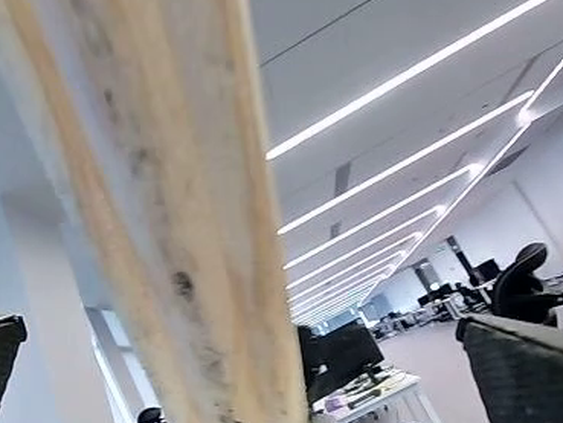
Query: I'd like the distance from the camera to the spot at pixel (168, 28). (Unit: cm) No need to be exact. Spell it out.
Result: eight centimetres
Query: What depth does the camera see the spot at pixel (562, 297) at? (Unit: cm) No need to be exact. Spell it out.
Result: eighty-six centimetres
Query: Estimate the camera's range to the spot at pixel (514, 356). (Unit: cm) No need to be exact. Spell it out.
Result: eight centimetres
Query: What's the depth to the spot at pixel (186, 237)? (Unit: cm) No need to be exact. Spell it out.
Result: nine centimetres
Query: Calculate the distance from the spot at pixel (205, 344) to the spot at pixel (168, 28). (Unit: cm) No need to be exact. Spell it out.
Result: six centimetres
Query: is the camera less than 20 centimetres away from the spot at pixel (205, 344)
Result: yes
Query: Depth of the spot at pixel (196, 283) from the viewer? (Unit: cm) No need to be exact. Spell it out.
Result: nine centimetres
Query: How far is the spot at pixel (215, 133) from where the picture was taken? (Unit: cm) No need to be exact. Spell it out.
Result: eight centimetres
